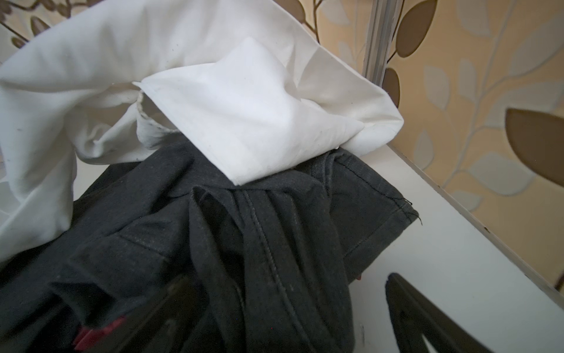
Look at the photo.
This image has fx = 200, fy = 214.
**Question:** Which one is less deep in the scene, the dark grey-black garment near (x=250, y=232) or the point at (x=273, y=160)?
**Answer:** the dark grey-black garment near (x=250, y=232)

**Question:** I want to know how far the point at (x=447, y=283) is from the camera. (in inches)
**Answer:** approx. 7.3 inches

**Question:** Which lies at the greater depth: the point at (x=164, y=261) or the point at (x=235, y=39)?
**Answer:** the point at (x=235, y=39)

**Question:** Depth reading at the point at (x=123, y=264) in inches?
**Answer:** approx. 4.1 inches

